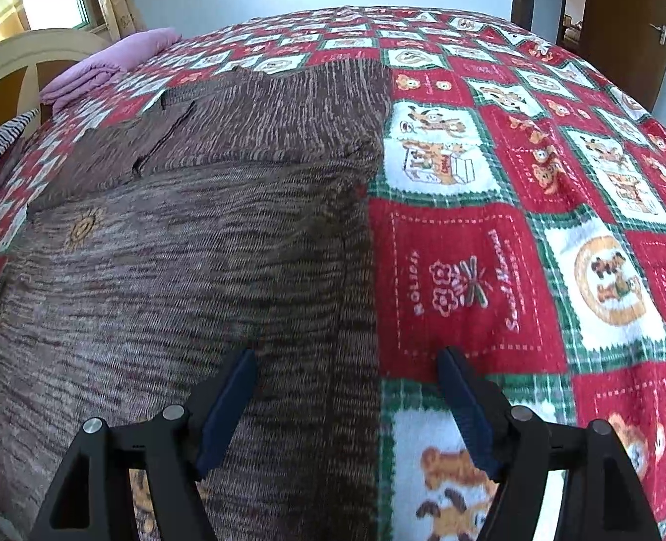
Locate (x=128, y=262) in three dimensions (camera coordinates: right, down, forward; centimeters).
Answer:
(-13.0, -0.5, 16.2)

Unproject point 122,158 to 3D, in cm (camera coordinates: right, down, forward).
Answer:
(-23.5, -12.3, 26.3)

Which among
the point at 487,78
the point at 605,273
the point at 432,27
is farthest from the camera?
the point at 432,27

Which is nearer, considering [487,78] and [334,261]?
[334,261]

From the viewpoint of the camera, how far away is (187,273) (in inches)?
5.85

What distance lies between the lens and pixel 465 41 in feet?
1.34

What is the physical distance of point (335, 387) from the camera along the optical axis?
0.11 metres

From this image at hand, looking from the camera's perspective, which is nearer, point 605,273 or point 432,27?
point 605,273

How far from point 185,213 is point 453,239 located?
16.0 cm

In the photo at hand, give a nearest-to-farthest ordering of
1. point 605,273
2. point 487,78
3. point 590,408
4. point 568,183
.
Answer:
point 590,408, point 605,273, point 568,183, point 487,78

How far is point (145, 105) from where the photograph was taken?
37.8cm

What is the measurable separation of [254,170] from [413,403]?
0.549 ft

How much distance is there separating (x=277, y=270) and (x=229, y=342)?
0.133ft

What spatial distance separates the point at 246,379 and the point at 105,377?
91mm

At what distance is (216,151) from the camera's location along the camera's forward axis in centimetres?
21.4

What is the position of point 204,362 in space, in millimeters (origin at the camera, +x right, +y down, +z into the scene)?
(-56, 39, 119)

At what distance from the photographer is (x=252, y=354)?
0.353ft

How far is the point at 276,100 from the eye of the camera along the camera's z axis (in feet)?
0.85

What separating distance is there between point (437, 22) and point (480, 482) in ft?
2.83

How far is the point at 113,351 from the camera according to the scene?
4.99 inches

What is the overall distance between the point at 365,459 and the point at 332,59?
1.397ft

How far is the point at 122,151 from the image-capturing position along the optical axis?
10.90 inches

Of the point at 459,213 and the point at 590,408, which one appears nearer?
the point at 590,408
